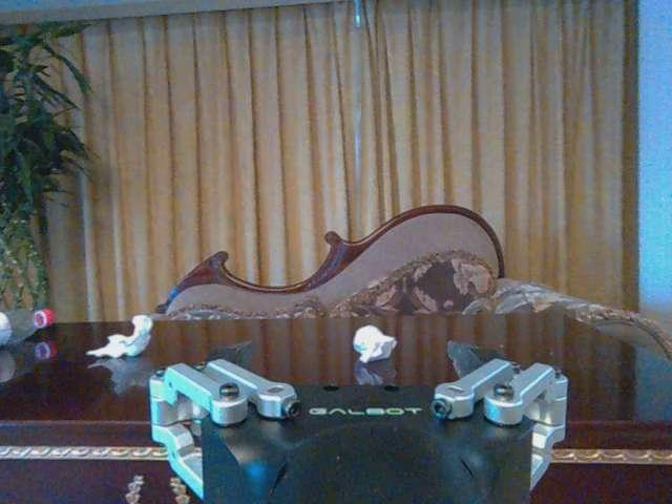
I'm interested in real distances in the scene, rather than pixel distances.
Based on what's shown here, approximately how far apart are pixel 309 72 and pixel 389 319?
6.858 feet

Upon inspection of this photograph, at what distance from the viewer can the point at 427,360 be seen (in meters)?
0.542

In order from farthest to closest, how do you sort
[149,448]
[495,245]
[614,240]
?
[614,240] > [495,245] > [149,448]

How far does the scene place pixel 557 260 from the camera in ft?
8.034

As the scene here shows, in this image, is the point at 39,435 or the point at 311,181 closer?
the point at 39,435

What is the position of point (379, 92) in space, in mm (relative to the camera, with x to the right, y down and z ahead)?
(283, -967, 2444)

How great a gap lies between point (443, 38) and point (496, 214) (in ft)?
3.587

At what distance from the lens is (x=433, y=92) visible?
243.8 centimetres

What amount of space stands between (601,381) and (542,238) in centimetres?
224.7

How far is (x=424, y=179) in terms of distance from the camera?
2478 millimetres

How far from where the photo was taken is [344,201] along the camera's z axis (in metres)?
2.448

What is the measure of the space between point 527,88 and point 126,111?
2427 millimetres

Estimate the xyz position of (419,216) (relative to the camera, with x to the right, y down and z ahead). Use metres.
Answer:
(0.415, -0.181, 1.954)

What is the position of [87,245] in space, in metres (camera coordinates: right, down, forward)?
(-1.546, -0.061, 2.576)

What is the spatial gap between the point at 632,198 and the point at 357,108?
1.690 m

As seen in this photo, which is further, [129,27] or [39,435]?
[129,27]

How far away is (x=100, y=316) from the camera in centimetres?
259.5

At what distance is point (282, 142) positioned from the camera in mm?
2485

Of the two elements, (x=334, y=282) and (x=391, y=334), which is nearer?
(x=391, y=334)

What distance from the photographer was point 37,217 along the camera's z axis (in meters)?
2.097

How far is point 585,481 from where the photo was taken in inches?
14.75

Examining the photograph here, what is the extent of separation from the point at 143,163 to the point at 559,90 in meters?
2.542

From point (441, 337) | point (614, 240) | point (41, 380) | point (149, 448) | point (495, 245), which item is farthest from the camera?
point (614, 240)
